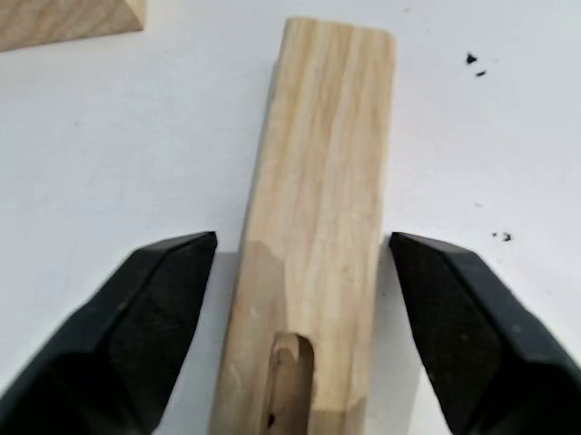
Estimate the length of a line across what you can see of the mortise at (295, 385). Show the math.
True size ≈ 1.1 cm
Endpoints: (267, 382), (312, 388)
Size in pixels = √((312 − 267)² + (388 − 382)²) = 45 px
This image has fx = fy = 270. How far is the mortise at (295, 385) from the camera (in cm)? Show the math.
Distance = focal length × true size ÷ size in pixels = 270 × 1.1 ÷ 45 = 6.6 cm
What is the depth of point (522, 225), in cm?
9.5
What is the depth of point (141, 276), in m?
0.06
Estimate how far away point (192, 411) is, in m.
0.08
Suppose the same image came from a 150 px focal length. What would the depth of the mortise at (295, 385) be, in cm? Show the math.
Distance = focal length × true size ÷ size in pixels = 150 × 1.1 ÷ 45 = 3.7 cm
